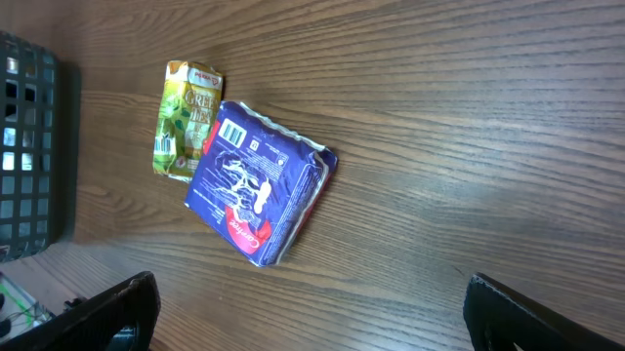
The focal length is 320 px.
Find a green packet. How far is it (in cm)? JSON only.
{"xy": [191, 93], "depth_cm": 36.1}
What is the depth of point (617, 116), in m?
0.219
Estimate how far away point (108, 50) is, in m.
0.526
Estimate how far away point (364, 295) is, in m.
0.304
